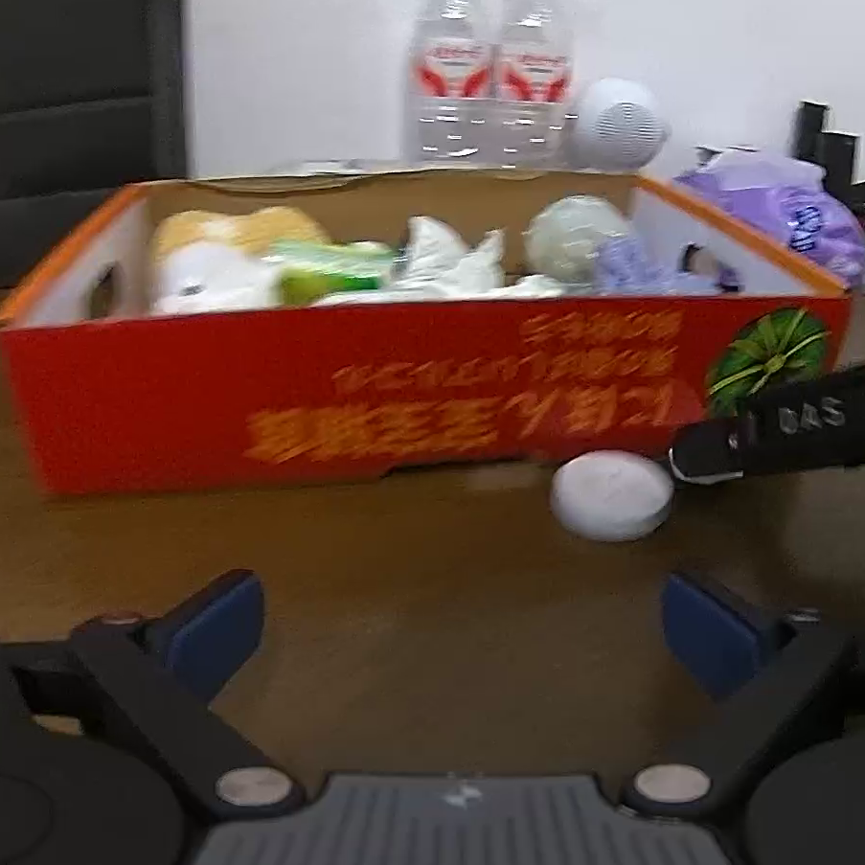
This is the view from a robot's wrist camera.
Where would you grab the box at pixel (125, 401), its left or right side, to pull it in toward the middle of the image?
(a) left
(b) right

b

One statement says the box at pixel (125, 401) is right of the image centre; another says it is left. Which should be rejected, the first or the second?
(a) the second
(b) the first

b

